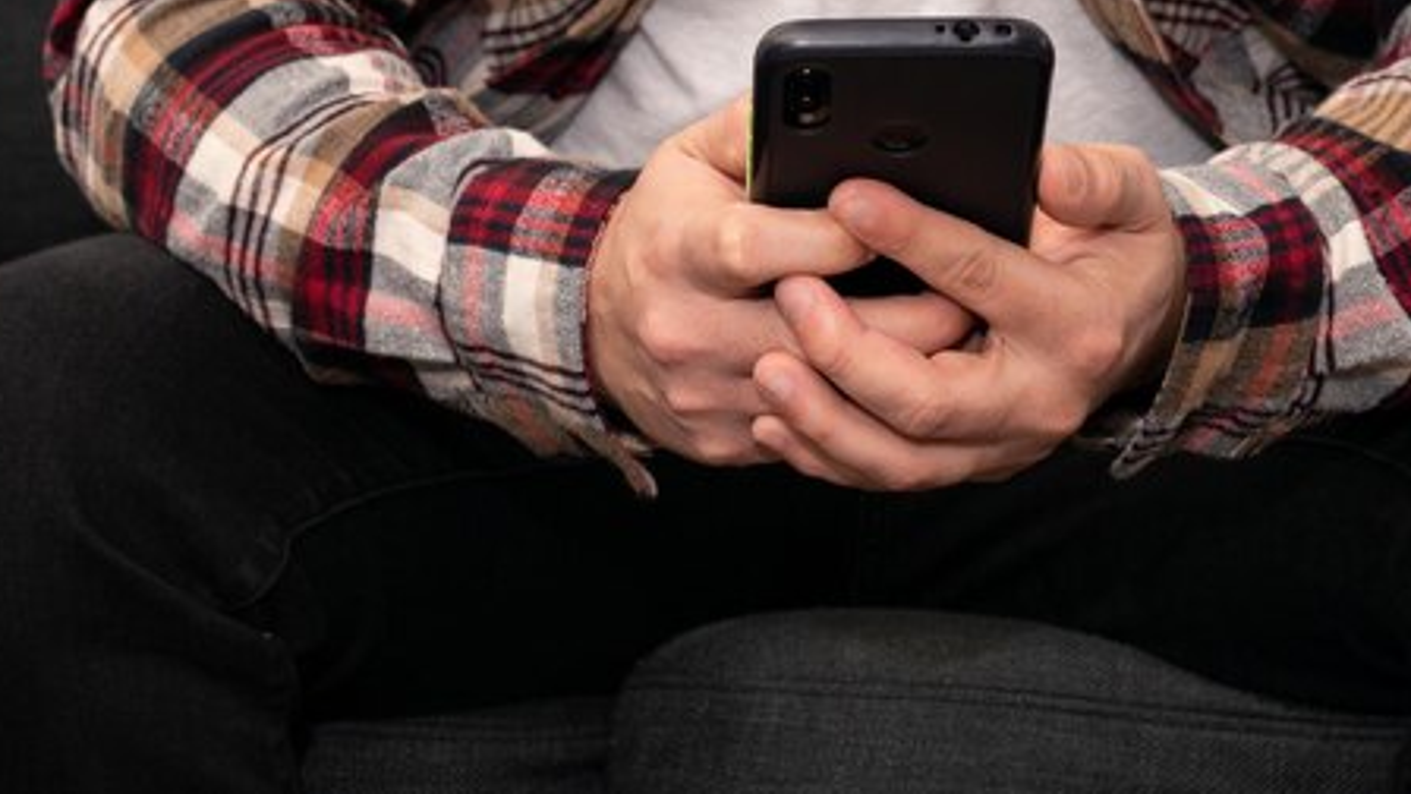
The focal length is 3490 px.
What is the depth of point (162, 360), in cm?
99.6
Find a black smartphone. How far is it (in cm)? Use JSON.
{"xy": [902, 121], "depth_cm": 90.8}
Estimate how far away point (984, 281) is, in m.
0.940
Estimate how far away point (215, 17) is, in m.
1.071
